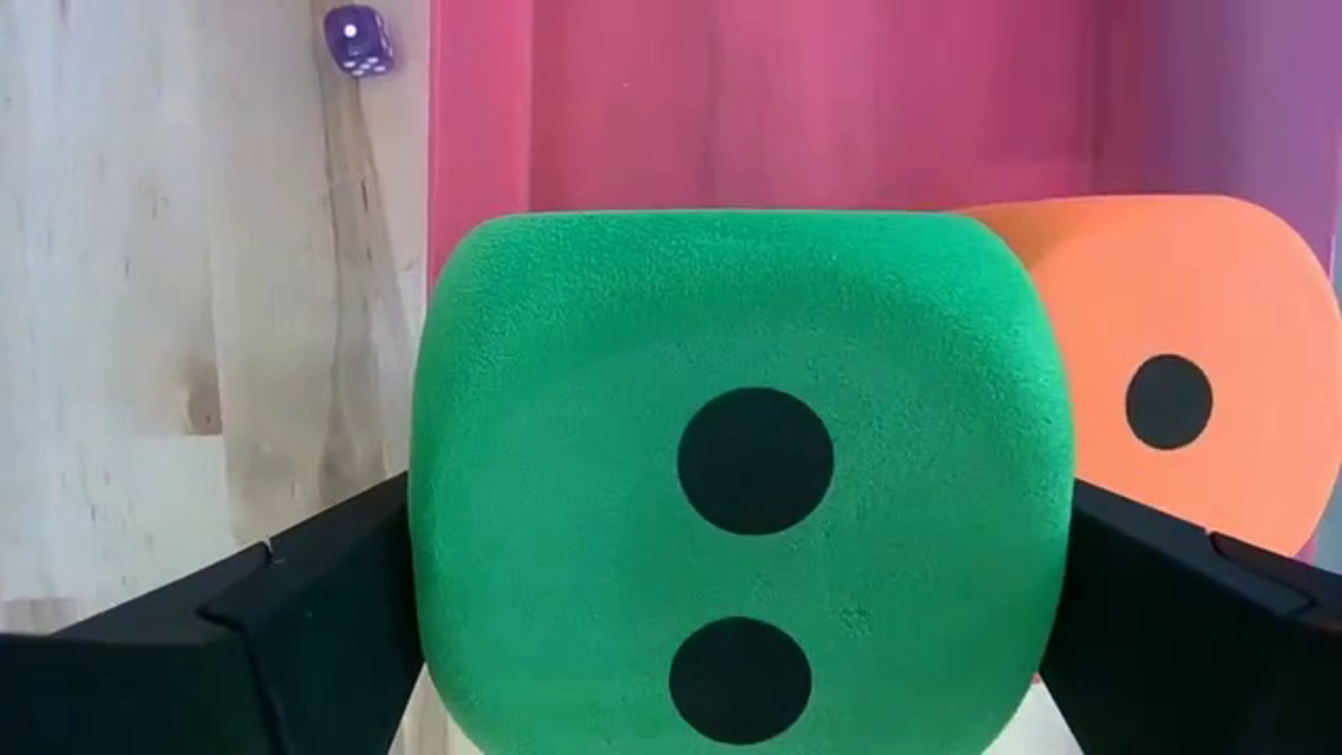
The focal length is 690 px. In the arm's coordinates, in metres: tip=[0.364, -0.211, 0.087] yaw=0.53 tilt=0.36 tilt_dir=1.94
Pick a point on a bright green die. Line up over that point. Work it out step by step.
Bright green die: at (732, 523)
Going straight down, the gripper lands at: (735, 492)
Gap right in the image ≈ -0.006 m
Gap up in the image ≈ 0.002 m
Image right, in the arm's axes = (cos(yaw), sin(yaw)) = (cos(0.53), sin(0.53)) = (0.863, 0.506)
Image up, in the arm's axes = (-sin(yaw), cos(yaw)) = (-0.506, 0.863)
Move = gap right × image right + gap up × image up = -0.006 × (0.863, 0.506) + 0.002 × (-0.506, 0.863) = (-0.006, -0.001) m
New position = tip + move = (0.364, -0.211) + (-0.006, -0.001) = (0.358, -0.212) m
Distance to move = √((-0.006)² + (-0.001)²) = 0.006 m
Already lined up (within 0.02 m)? 0.006 < 0.02, so yes
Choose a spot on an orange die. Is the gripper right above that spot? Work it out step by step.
Orange die: at (1196, 399)
Going straight down, the gripper lands at: (735, 492)
Gap right in the image ≈ 0.087 m
Gap up in the image ≈ 0.015 m
Image right, in the arm's axes = (cos(yaw), sin(yaw)) = (cos(0.53), sin(0.53)) = (0.863, 0.506)
Image up, in the arm's axes = (-sin(yaw), cos(yaw)) = (-0.506, 0.863)
Move = gap right × image right + gap up × image up = 0.087 × (0.863, 0.506) + 0.015 × (-0.506, 0.863) = (0.067, 0.057) m
New position = tip + move = (0.364, -0.211) + (0.067, 0.057) = (0.431, -0.154) m
Distance to move = √(0.067² + 0.057²) = 0.088 m
Lined up (within 0.02 m)? 0.088 ≥ 0.02, so no
